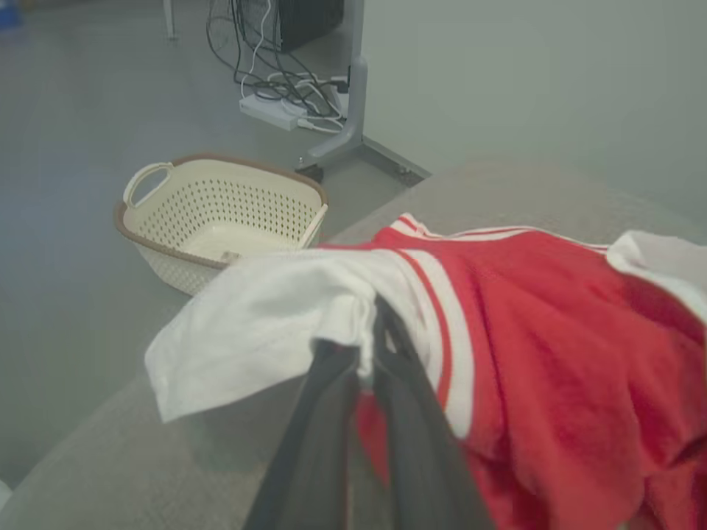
- What's the distance from my viewpoint to pixel column 454, row 57? (in mm) Just the number.
= 647
- What's the distance to pixel column 361, row 69 from the camera position? (in mm) Just the number.
= 812
- Say how far pixel column 181, row 485 is from pixel column 361, row 69. (in mm) Just the number.
= 855
- From this vantage point, how far off is pixel column 127, row 364? (in mm) Just the number.
= 558
